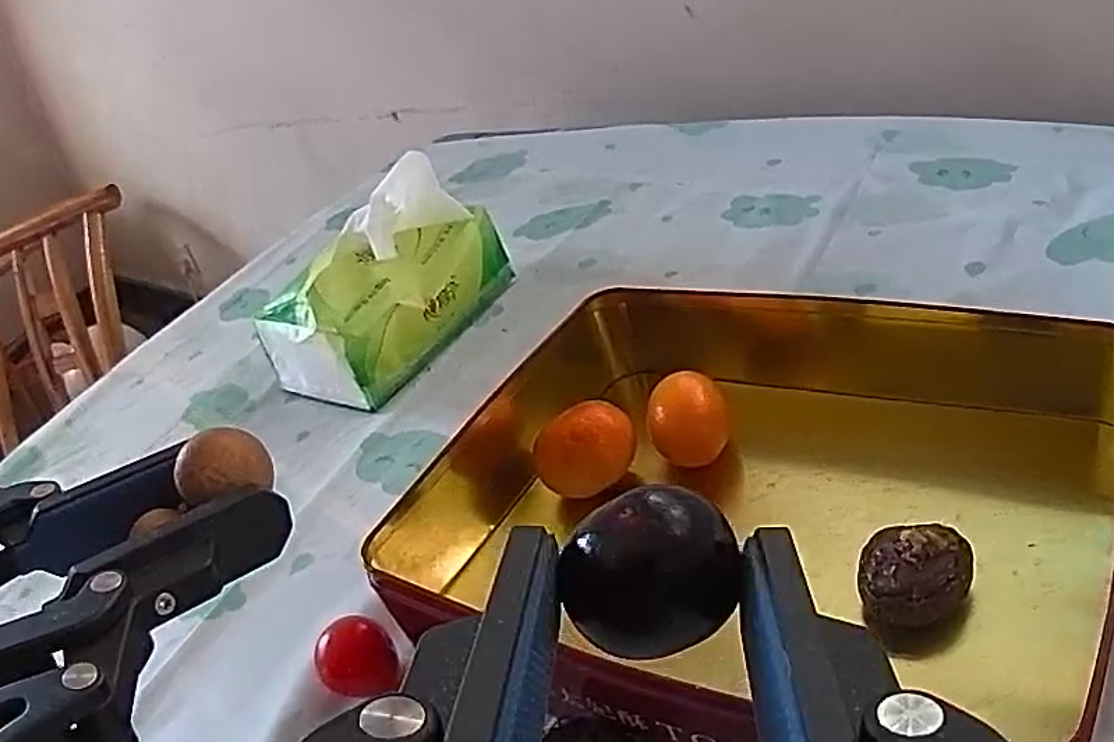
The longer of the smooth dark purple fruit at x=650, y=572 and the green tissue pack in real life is the green tissue pack.
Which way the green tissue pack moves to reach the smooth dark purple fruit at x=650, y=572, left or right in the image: right.
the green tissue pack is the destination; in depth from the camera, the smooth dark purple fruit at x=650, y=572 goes farther
